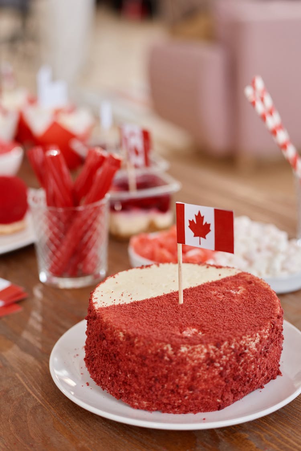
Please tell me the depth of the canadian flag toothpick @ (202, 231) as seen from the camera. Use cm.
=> 62.1
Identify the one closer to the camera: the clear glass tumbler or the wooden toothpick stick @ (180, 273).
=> wooden toothpick stick
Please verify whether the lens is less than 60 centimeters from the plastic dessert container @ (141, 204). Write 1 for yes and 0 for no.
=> 0
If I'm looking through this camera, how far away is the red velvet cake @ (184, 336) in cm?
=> 58.6
